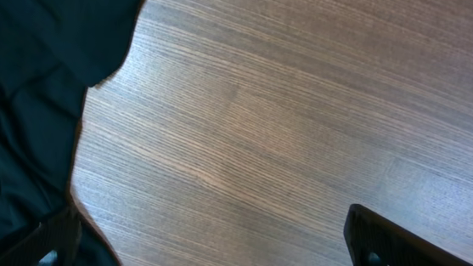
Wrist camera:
What planar move lines the claw up with the black garment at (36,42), no forward motion? Left by 16.0 centimeters and up by 2.7 centimeters
how far do the fingers have to go forward to get to the black garment Roughly 18.1 centimeters
